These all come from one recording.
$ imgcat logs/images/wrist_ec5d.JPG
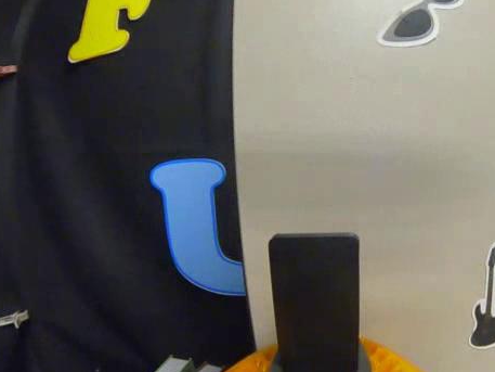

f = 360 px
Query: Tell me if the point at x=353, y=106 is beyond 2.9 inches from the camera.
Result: Yes.
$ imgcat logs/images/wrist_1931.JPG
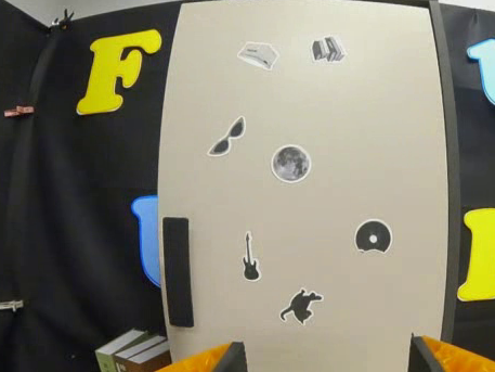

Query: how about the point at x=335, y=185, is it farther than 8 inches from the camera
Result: Yes.
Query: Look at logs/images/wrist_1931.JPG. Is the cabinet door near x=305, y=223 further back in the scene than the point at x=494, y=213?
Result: No.
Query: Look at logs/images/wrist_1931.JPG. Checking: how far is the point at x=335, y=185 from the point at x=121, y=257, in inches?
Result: 30.4
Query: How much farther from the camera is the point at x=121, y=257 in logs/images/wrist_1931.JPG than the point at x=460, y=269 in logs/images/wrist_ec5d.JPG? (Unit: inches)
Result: 32.8
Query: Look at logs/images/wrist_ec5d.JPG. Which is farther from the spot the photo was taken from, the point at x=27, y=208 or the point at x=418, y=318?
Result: point at x=27, y=208
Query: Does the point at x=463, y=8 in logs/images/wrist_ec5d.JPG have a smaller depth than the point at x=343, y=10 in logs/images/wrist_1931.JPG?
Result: Yes.
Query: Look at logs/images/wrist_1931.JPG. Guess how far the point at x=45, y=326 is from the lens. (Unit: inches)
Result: 37.7
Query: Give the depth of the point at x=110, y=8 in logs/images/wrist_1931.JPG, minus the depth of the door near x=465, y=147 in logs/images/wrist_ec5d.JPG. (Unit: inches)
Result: 36.7
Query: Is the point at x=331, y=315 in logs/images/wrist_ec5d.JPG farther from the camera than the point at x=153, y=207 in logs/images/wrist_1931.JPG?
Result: No.
